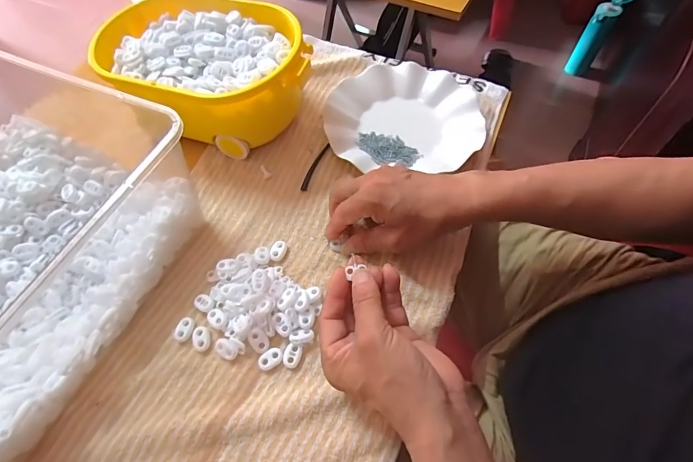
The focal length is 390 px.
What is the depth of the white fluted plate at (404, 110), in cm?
48.1
